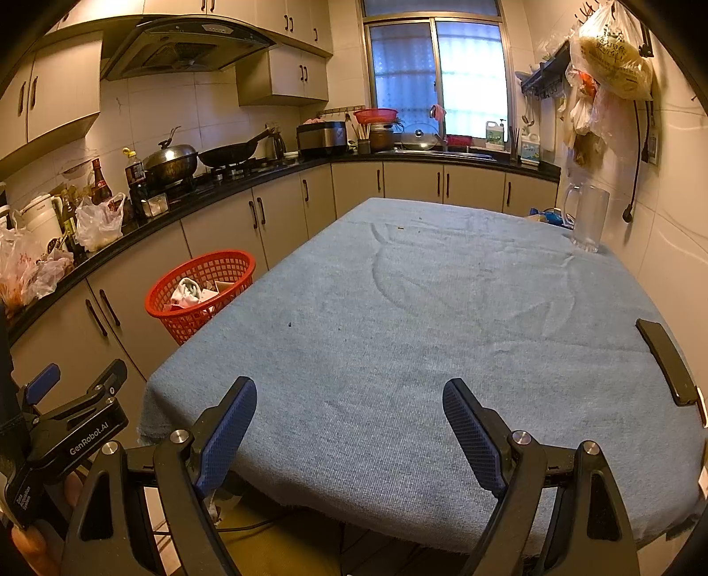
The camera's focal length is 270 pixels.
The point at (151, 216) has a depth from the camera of 0.71 m.
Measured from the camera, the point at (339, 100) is 1.80 m away.
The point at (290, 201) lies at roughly 1.35 m from the camera.
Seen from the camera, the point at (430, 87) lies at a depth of 1.58 m.
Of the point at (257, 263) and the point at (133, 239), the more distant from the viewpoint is the point at (257, 263).
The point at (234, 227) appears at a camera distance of 1.04 m.
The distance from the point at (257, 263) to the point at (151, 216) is 0.58 m.
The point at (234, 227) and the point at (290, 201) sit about 0.42 m from each other.
